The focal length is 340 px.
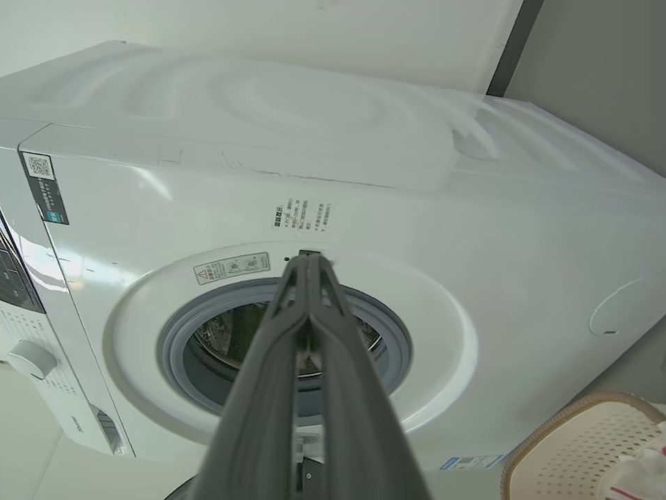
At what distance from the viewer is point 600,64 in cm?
59.4

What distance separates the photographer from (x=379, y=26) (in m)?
0.74

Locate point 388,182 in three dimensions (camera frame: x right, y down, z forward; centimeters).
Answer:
(4.7, -5.8, 29.6)

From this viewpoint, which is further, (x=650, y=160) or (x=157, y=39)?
(x=157, y=39)

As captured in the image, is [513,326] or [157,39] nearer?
[513,326]

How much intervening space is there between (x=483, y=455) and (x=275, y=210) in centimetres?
66.5

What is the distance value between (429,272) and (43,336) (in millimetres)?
453

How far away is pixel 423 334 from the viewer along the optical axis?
0.45 meters

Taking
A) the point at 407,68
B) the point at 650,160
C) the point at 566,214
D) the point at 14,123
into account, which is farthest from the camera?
the point at 407,68

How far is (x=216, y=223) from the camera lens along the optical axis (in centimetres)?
29.3

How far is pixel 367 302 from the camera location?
400 millimetres

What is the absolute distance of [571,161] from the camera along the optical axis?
456 millimetres

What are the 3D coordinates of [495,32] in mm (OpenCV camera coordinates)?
(355, -477, 760)

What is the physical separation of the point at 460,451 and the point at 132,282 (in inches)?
25.22

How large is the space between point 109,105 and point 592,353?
0.66m

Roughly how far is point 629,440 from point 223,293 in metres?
0.55

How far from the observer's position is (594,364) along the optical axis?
50.0cm

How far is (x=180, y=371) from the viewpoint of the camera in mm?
458

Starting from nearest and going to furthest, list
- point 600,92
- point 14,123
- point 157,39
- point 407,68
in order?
point 14,123 < point 600,92 < point 157,39 < point 407,68

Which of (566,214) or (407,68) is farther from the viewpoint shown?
(407,68)

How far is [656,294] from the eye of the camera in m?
0.41

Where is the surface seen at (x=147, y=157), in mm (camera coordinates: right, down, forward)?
(-147, -73, 258)

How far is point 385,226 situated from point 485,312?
0.18 m
